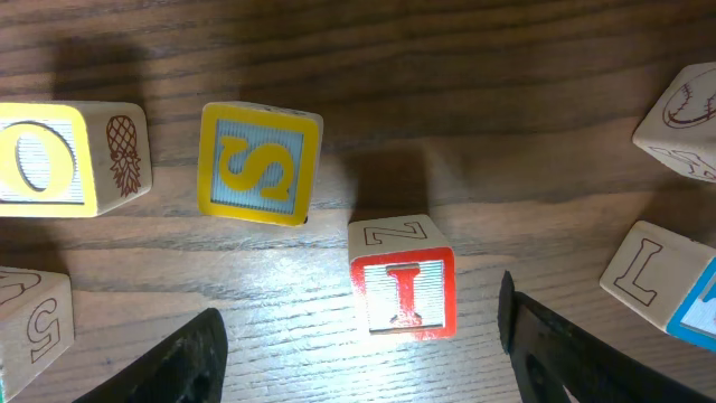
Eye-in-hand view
In a horizontally flipped copy of this photo, which side would the cube located at 260,149 be on compared with the block located at 75,163, right or left?
A) right B) left
B)
Looking at this photo, which side of the block located at 75,163 holds the cube located at 260,149, left or right?
A) right B) left
A)
